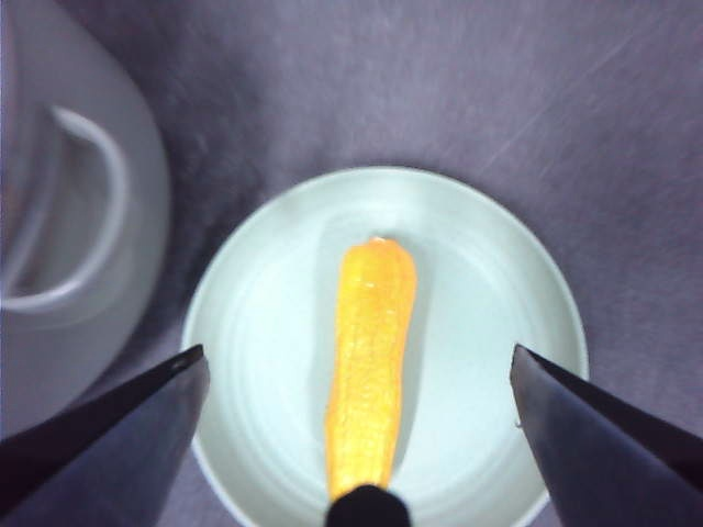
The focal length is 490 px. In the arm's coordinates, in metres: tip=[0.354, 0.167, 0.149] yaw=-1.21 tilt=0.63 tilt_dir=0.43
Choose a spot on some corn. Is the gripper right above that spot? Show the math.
Corn: pixel (370, 362)
Going straight down, the gripper lands at: (368, 371)
Offset right in the picture ≈ 0.001 m
Offset up in the picture ≈ 0.004 m
Picture right, in the arm's axes = (cos(yaw), sin(yaw)) = (cos(-1.21), sin(-1.21)) = (0.353, -0.936)
Picture up, in the arm's axes = (-sin(yaw), cos(yaw)) = (0.936, 0.353)
Move = offset right · picture right + offset up · picture up = 0.001 · (0.353, -0.936) + 0.004 · (0.936, 0.353) = (0.004, 0.000) m
Goal = tip + move = (0.354, 0.167) + (0.004, 0.000) = (0.358, 0.167) m
Length of the move = √(0.004² + 0.000²) = 0.004 m
Lined up (within 0.02 m)? 0.004 < 0.02, so yes
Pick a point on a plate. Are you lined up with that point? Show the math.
Plate: pixel (493, 287)
Going straight down, the gripper lands at: (368, 371)
Offset right in the picture ≈ 0.066 m
Offset up in the picture ≈ 0.047 m
Picture right, in the arm's axes = (cos(yaw), sin(yaw)) = (cos(-1.21), sin(-1.21)) = (0.353, -0.936)
Picture up, in the arm's axes = (-sin(yaw), cos(yaw)) = (0.936, 0.353)
Move = offset right · picture right + offset up · picture up = 0.066 · (0.353, -0.936) + 0.047 · (0.936, 0.353) = (0.067, -0.045) m
Goal = tip + move = (0.354, 0.167) + (0.067, -0.045) = (0.421, 0.122) m
Length of the move = √(0.067² + (-0.045)²) = 0.081 m
Lined up (within 0.02 m)? 0.081 ≥ 0.02, so no
